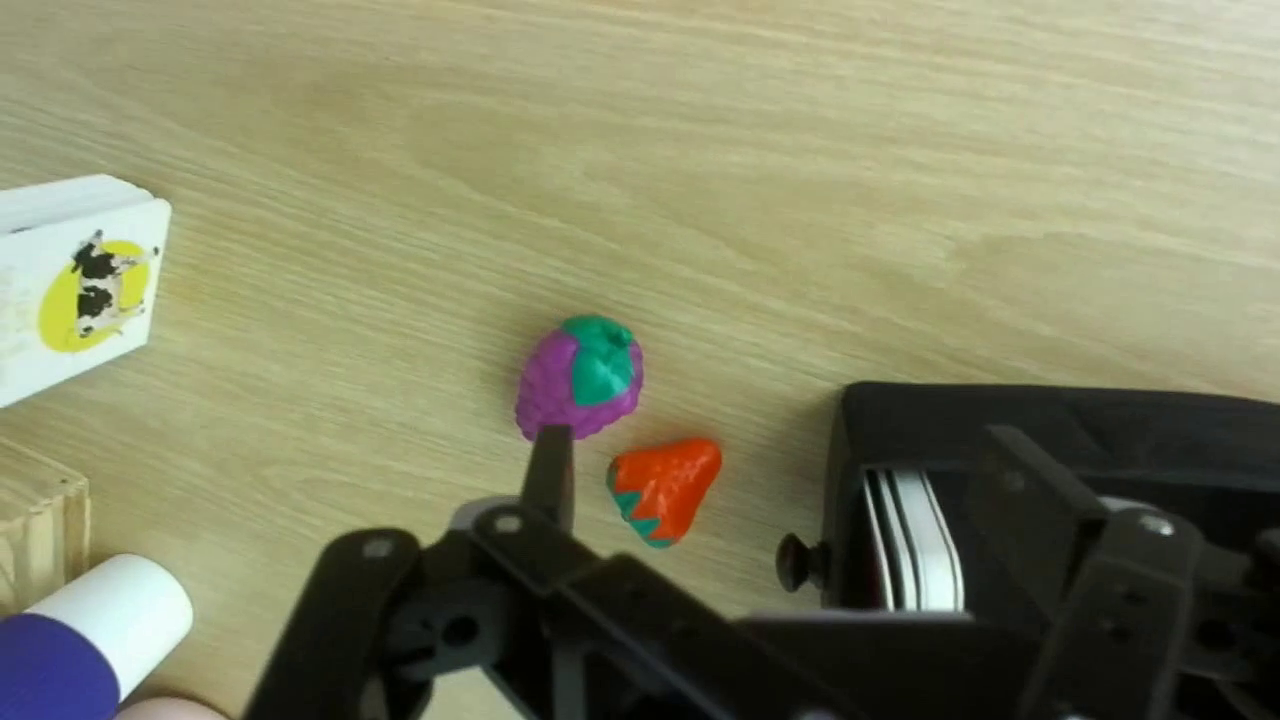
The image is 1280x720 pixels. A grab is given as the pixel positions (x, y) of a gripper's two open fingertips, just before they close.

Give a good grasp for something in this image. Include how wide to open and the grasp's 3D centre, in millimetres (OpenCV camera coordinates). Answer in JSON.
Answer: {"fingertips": [[541, 295], [600, 437]], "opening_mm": 69, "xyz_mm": [-30, 2, 318]}

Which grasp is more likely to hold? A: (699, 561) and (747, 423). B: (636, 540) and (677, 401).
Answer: B

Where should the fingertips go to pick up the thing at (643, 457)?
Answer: [[591, 452], [727, 502]]

